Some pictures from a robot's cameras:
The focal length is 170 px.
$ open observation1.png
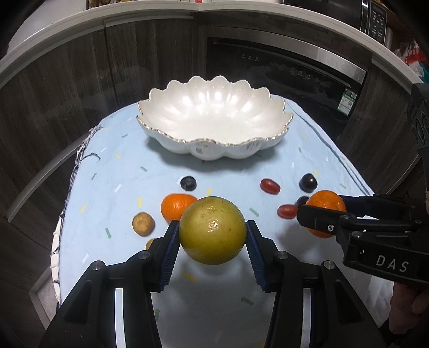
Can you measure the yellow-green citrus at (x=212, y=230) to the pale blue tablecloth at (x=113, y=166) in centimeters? 23.7 cm.
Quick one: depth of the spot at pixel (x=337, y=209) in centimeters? 10.7 cm.
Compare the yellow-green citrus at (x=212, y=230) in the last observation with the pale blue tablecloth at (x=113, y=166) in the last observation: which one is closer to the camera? The yellow-green citrus.
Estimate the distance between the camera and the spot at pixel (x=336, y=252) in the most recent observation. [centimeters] 16.5 cm.
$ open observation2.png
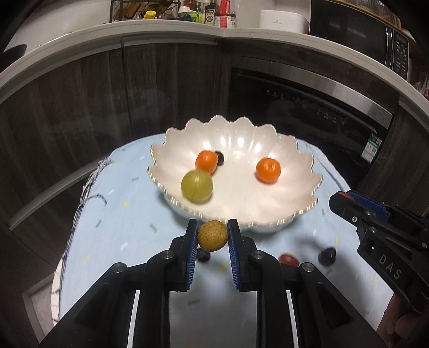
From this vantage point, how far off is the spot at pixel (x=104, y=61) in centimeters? 26.2 cm.
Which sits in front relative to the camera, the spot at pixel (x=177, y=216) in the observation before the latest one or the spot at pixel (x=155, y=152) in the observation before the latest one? The spot at pixel (x=177, y=216) in the observation before the latest one.
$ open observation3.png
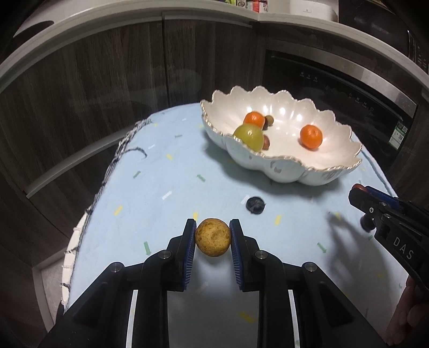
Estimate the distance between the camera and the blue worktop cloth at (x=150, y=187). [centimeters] 20.7 cm.
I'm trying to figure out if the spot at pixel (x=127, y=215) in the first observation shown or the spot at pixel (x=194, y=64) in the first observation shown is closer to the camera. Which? The spot at pixel (x=127, y=215) in the first observation shown.
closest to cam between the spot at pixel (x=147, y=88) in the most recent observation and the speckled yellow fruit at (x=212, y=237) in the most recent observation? The speckled yellow fruit at (x=212, y=237) in the most recent observation.
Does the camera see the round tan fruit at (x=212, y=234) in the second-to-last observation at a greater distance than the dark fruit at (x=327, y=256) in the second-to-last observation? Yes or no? No.
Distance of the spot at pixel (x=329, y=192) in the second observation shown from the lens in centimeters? 28.8 cm.
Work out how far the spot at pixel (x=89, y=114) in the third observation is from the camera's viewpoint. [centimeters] 32.3 cm.
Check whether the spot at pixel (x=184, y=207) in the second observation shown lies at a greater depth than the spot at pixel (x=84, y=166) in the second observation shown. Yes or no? No.
